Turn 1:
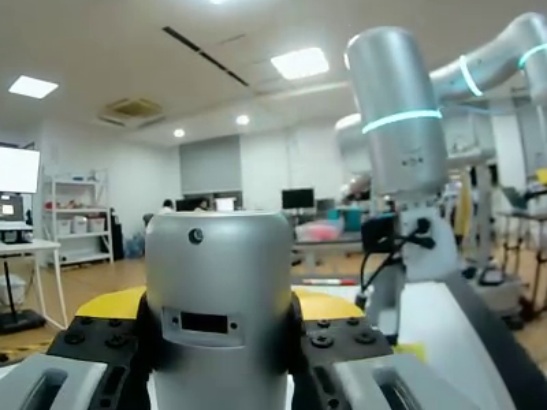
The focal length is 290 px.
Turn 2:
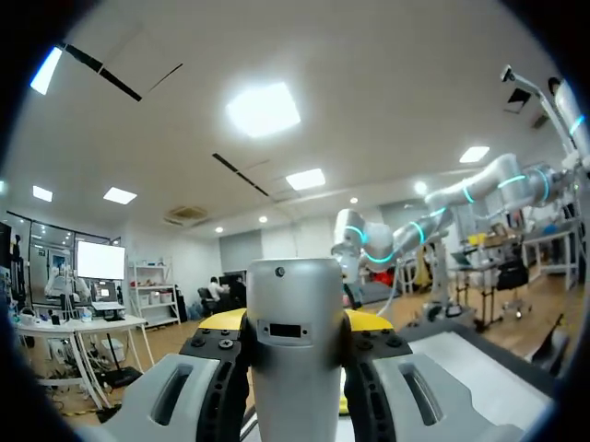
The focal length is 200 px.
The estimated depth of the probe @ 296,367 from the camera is 7 cm.
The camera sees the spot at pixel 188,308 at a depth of 435 cm.
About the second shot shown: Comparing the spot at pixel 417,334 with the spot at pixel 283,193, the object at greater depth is the spot at pixel 283,193.
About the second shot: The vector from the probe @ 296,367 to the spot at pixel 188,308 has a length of 564 cm.
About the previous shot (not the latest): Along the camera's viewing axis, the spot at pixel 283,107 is 460 cm out.
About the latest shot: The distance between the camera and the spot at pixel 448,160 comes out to 301 cm.
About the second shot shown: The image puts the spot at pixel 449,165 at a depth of 320 cm.
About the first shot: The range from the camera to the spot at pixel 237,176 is 577 cm.
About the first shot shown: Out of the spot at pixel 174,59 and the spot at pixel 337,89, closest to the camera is the spot at pixel 174,59.
